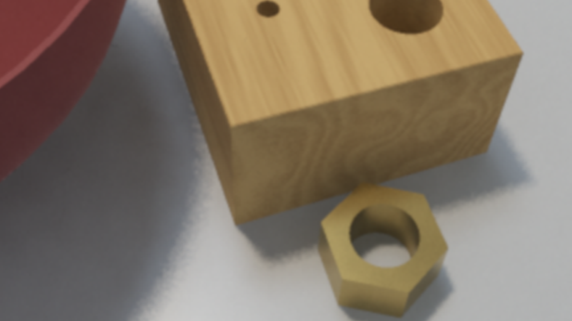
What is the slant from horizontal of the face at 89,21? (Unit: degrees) 88
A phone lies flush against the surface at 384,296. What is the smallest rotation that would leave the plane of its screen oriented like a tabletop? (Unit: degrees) 89
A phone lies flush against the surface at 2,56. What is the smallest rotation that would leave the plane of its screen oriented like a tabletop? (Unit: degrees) 33
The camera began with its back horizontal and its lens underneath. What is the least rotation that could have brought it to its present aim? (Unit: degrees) 34
